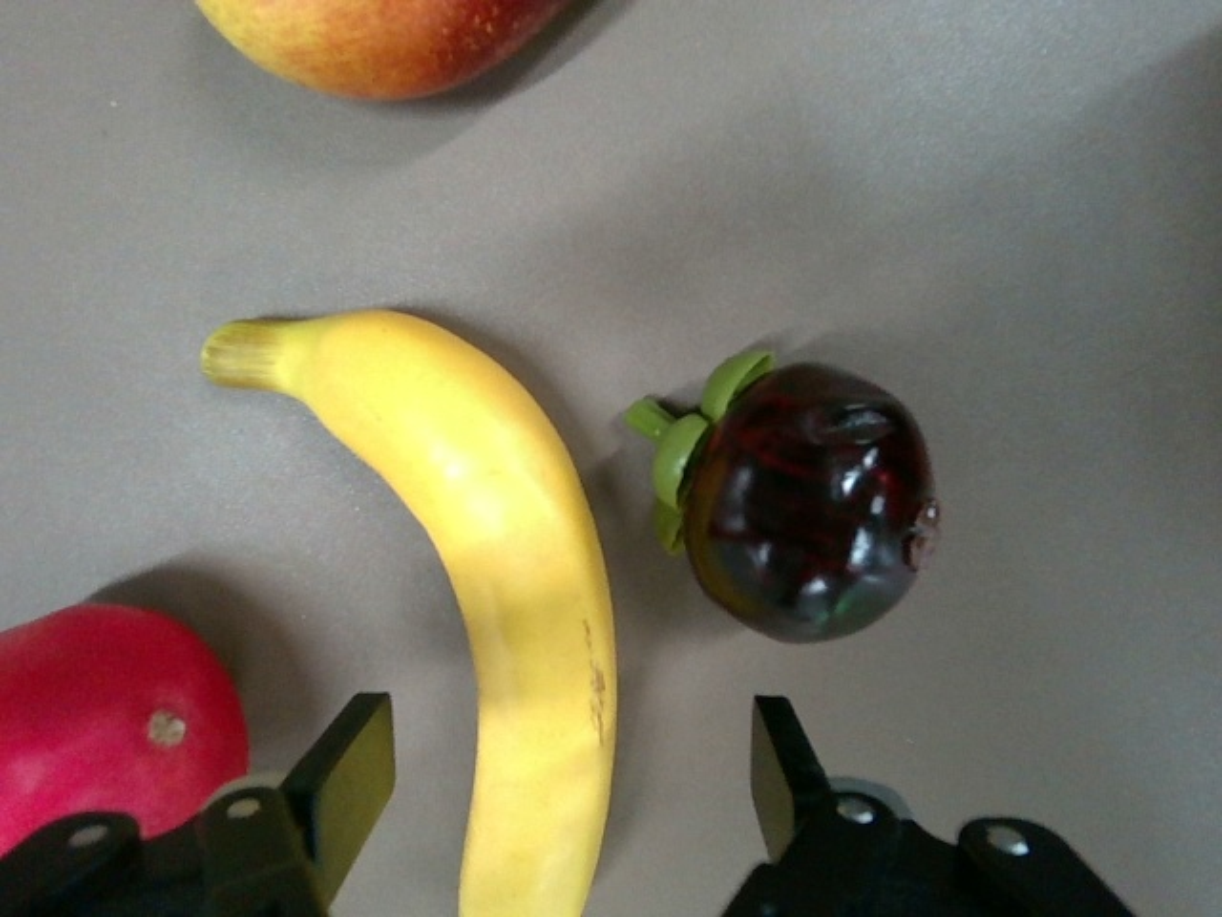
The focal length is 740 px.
With the gripper at the image centre, which of its sides is more likely to bump the pink-red round fruit at (96, 717), right or left? Answer in JSON.
Answer: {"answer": "left"}
If the pink-red round fruit at (96, 717) started tipping sideways toward the dark green-capped fruit at (812, 503), which side of the pink-red round fruit at (96, 717), left or right as the camera sees it, would need a brace? Answer in JSON.
Answer: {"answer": "right"}
If a hook dragged the dark green-capped fruit at (812, 503) horizontally until it lined up with the picture's centre, would it move right or left? Answer in JSON.
Answer: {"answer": "left"}
